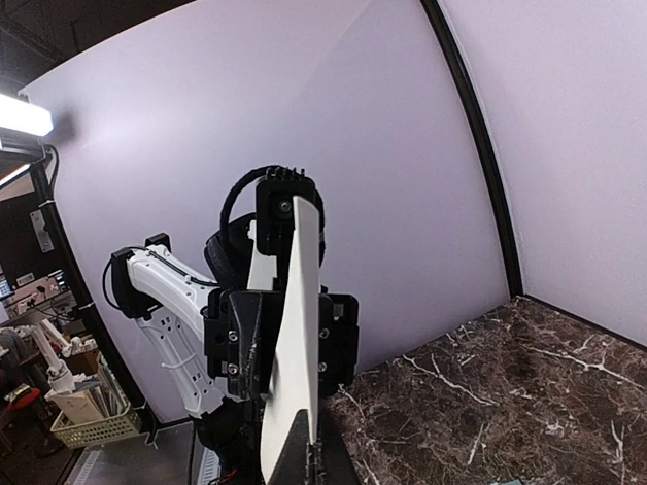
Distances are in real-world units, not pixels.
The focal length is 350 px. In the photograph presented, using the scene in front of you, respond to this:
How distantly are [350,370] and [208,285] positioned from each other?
226mm

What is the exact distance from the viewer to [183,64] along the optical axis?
654 mm

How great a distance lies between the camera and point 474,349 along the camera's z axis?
68.7 centimetres

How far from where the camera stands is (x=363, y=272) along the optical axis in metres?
0.79

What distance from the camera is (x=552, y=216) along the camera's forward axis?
0.66 meters

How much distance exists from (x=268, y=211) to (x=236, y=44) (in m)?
0.63

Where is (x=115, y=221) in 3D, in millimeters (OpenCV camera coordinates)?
(-448, -45, 672)

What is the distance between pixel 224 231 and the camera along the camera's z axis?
298 millimetres

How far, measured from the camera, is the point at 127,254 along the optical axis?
439 mm

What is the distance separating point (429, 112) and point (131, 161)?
0.68 metres

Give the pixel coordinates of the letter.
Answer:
[297,345]

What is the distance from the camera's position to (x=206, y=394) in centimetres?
51.9

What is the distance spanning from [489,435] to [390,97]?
27.57 inches

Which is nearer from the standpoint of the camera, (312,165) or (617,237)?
(617,237)

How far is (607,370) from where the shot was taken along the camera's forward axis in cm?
44.5

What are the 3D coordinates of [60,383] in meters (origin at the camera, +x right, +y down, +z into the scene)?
(-0.982, 0.531, 0.993)

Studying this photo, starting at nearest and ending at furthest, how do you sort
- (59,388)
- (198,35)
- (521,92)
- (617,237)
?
(617,237)
(521,92)
(198,35)
(59,388)
